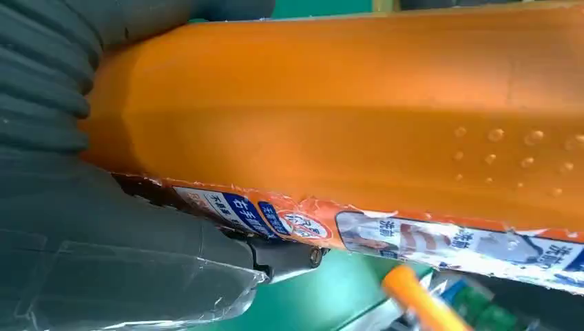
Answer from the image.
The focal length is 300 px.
How far into the scene is the point at (373, 267), counting from the camera?
About 0.630 m.
